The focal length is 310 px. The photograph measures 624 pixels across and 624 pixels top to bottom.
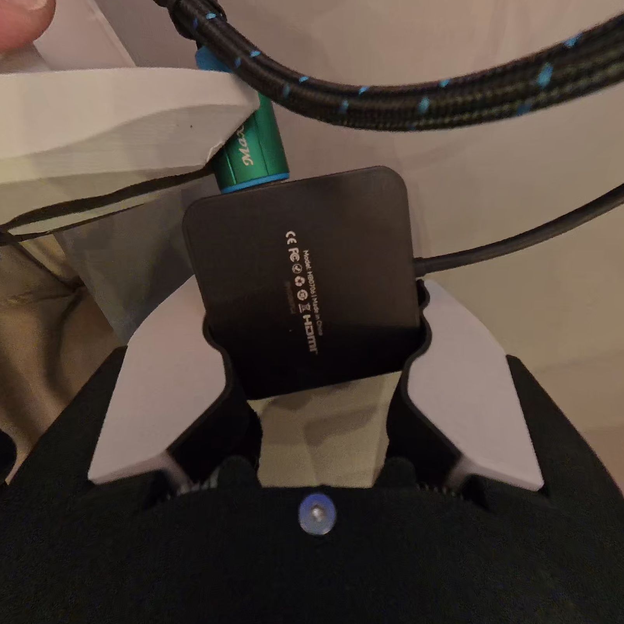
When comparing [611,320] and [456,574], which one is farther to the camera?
[611,320]

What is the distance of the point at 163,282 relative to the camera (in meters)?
0.173

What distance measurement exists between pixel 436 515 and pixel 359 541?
13mm

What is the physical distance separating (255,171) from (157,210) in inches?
4.23

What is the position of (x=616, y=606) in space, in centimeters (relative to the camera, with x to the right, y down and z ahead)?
(4.3, 4.1, 4.5)

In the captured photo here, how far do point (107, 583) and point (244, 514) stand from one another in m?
0.019

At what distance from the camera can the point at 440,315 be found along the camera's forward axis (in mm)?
99

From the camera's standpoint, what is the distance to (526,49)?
11.7 centimetres

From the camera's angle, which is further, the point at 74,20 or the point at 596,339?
the point at 596,339

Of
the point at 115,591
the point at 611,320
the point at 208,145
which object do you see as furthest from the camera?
the point at 611,320

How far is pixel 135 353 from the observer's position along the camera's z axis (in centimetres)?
8.5

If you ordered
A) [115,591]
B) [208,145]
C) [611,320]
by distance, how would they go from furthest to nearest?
[611,320] → [208,145] → [115,591]

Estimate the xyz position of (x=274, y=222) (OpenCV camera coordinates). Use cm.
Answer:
(-1.0, -2.4, 8.0)

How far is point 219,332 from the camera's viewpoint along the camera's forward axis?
9.0cm

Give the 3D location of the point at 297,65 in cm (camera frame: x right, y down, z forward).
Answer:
(-0.6, -11.0, 13.4)

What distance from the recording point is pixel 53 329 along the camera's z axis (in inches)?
9.24

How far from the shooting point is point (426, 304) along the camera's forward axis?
10.5cm

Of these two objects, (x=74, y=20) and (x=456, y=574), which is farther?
(x=74, y=20)

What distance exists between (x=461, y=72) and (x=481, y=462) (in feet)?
0.475

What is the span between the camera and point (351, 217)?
81 mm

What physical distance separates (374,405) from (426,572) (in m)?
0.123

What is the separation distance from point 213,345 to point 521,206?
0.136 metres

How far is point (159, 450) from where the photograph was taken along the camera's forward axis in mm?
63
